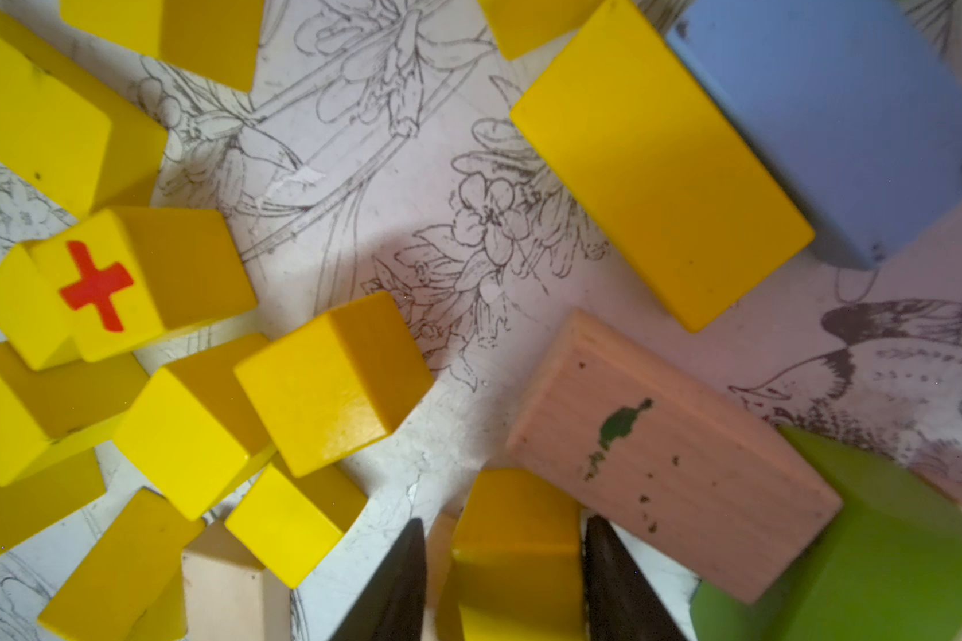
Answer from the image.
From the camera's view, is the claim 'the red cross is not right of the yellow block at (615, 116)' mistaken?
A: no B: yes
A

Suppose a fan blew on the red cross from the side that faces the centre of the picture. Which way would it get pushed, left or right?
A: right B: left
B

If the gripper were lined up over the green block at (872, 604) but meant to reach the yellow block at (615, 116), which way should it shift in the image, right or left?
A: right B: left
B

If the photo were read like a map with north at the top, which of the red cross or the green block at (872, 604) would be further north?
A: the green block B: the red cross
B

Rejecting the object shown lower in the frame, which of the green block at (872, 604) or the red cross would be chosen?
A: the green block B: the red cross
B

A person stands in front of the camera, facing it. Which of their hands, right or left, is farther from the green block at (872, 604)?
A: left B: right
B

